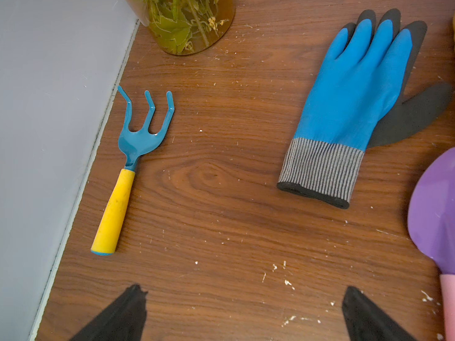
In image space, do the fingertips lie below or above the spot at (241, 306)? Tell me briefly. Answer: In the picture, the fingertips are above the spot at (241, 306).
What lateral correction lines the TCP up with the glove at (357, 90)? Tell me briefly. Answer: Maybe 13.7cm right.
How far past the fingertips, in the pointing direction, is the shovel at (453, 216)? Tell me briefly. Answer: About 9.6cm.
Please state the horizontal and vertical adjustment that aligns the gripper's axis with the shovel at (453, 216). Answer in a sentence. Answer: You'd move 20.5cm right and 3.6cm down.
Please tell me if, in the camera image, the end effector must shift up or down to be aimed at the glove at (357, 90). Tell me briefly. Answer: Needs to go up.
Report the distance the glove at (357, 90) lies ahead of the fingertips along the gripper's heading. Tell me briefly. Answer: 19.2cm forward.
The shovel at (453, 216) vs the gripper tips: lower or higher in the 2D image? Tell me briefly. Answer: The shovel at (453, 216) is higher in the 2D image.
